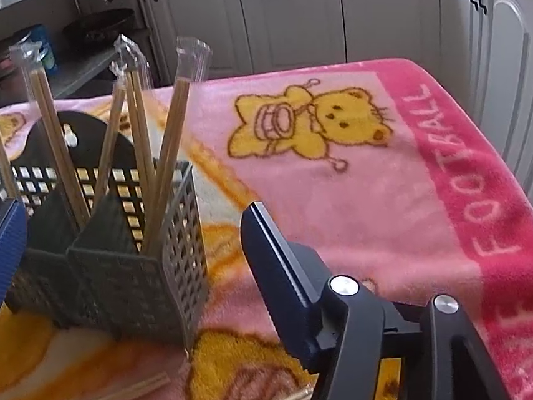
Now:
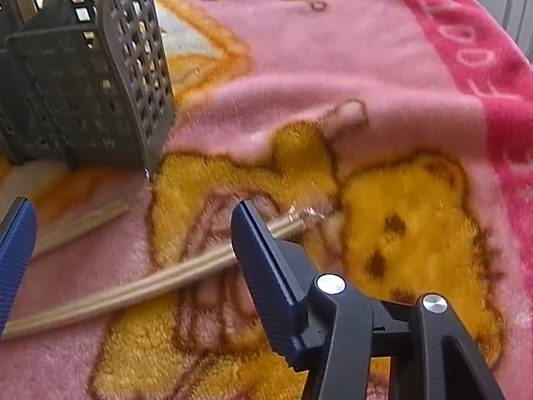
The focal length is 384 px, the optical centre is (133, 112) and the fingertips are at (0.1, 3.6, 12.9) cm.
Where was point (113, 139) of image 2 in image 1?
[157, 324]
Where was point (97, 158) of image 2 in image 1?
[140, 333]
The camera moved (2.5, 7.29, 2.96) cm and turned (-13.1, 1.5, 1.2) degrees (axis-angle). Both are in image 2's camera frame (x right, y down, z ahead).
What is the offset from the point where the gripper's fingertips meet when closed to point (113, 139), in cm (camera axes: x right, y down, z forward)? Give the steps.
In image 1: (157, 324)
Lens distortion: too large to triangulate
Depth by eye ≈ 23.2 cm
Right of the camera = (x - centre x) * depth / focal length = (113 - 133) * 23.2 / 384 = -1.2 cm
Down from the camera = (y - centre y) * depth / focal length = (139 - 112) * 23.2 / 384 = 1.6 cm
Offset = (right, down, depth) - fingertips = (-1.2, 1.6, 23.2) - (0.1, 3.6, 12.9) = (-1.3, -2.0, 10.3) cm
Would the fingertips close on that exact spot? no
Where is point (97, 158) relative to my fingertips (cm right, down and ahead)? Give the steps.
In image 1: (140, 333)
Lens distortion: too large to triangulate
Depth by eye ≈ 25.2 cm
Right of the camera = (x - centre x) * depth / focal length = (97 - 133) * 25.2 / 384 = -2.4 cm
Down from the camera = (y - centre y) * depth / focal length = (158 - 112) * 25.2 / 384 = 3.0 cm
Offset = (right, down, depth) - fingertips = (-2.4, 3.0, 25.2) - (0.1, 3.6, 12.9) = (-2.5, -0.6, 12.3) cm
Would the fingertips close on that exact spot? no
